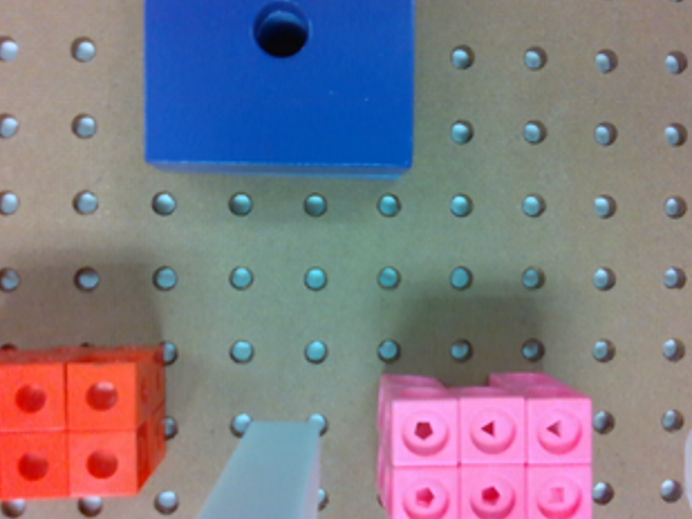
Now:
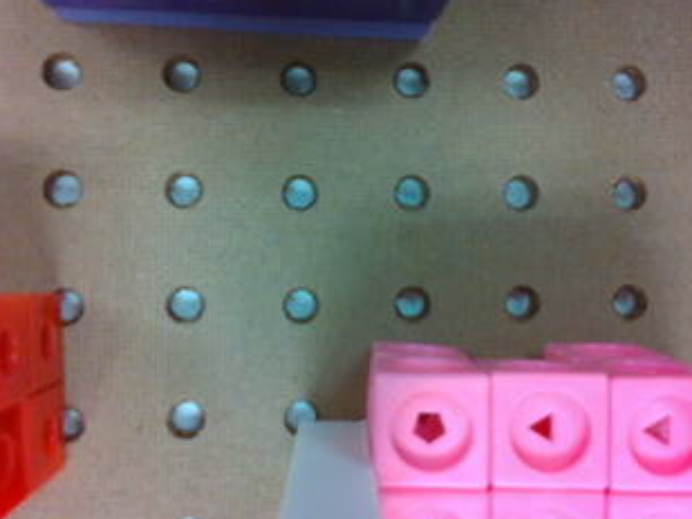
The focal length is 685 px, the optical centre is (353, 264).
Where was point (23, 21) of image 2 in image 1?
[139, 171]
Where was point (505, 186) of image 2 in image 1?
[450, 274]
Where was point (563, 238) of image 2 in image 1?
[489, 308]
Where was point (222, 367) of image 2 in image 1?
[265, 392]
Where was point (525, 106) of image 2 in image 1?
[464, 221]
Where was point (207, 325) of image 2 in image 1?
[255, 365]
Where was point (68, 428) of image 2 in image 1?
[167, 430]
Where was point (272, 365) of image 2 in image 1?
[297, 391]
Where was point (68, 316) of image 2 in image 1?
[167, 358]
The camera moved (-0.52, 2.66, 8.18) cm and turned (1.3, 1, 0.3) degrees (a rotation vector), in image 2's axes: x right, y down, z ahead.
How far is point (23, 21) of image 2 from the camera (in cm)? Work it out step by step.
Match in image 1: (139, 171)
Lens distortion: small
With the camera's turn undone = (139, 171) rotated by (-1.3, -1, -0.3) degrees = (126, 187)
Disparity in y = 187 - 21 = 166 px
Pixels from centre = 187 - 264 = -77 px
Depth = (focal length * move down - pixels from centre * move ahead) / disparity = (685 * 2.66 - (-77) * 8.18) / 166 = (1822.1 - (-629.86)) / 166 = 2451.96 / 166 = 14.8 cm
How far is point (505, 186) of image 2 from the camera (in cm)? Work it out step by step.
Match in image 1: (450, 274)
Lens distortion: small
With the camera's turn undone = (450, 274) rotated by (-1.3, -1, -0.3) degrees = (438, 289)
Disparity in y = 289 - 186 = 103 px
Pixels from centre = 289 - 264 = 25 px
Depth = (focal length * move down - pixels from centre * move ahead) / disparity = (685 * 2.66 - 25 * 8.18) / 103 = (1822.1 - 204.5) / 103 = 1617.6 / 103 = 15.7 cm
